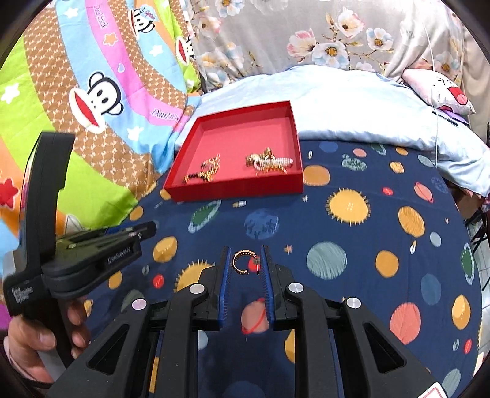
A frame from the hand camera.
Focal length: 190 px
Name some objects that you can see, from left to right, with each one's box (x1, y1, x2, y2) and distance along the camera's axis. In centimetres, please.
- red box: [164, 101, 303, 202]; 43.4 cm
- gold ring bracelet: [183, 154, 220, 184]; 38.7 cm

